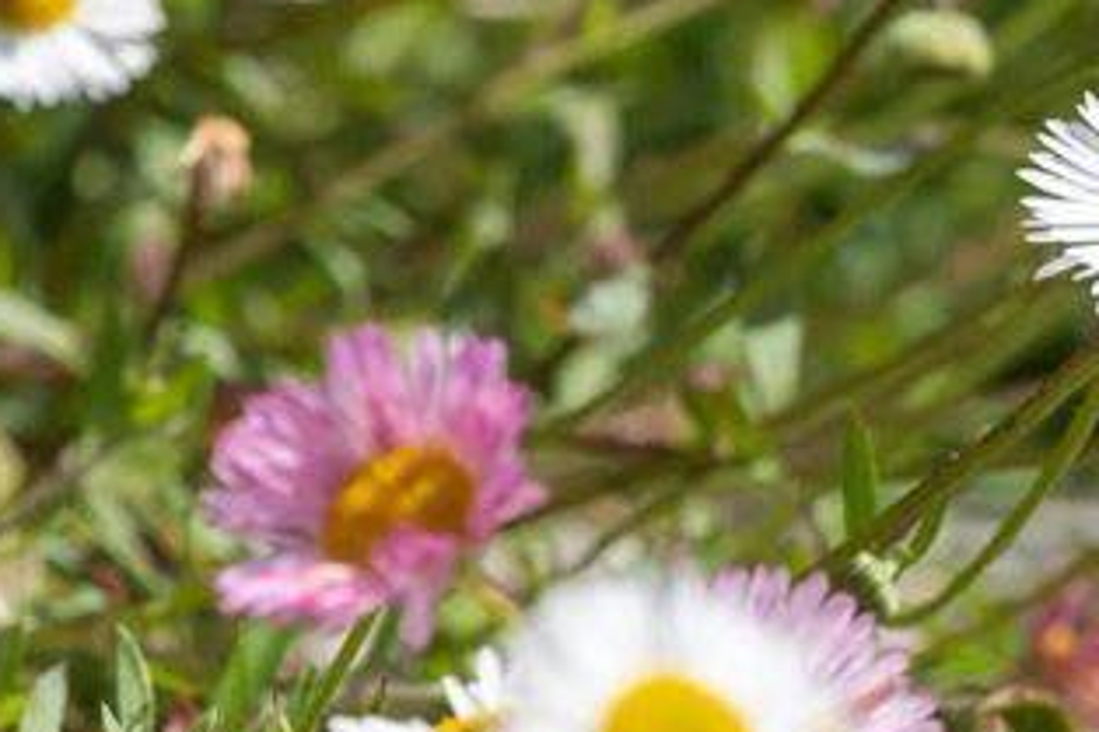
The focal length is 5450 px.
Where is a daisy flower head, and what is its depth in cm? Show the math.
Pixel: (369, 478)
Opposite edges: (218, 597), (505, 373)
Span in the image = sqrt((505 - 218)^2 + (597 - 373)^2) = 364 px
True span: about 1.8 cm
Depth = focal length * true span / span in the image = 5450 * 1.8 / 364 = 27.0 cm
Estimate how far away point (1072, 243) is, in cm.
24.5
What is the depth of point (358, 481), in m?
0.27
